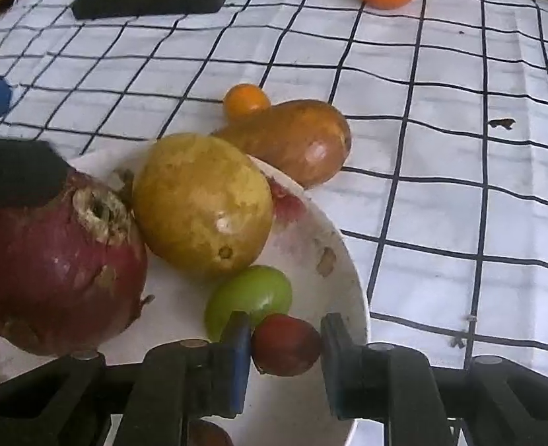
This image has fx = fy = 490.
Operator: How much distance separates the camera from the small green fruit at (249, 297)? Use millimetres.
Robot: Its depth is about 186 mm.
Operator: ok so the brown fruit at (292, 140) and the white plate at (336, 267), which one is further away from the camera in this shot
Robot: The brown fruit.
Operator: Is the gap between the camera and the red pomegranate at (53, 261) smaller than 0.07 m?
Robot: no
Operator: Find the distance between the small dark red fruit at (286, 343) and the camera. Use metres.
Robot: It's 0.122 m away.
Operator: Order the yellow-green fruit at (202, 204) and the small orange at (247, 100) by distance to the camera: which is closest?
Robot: The yellow-green fruit is in front.
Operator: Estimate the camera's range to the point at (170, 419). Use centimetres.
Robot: Maybe 7.0 cm.
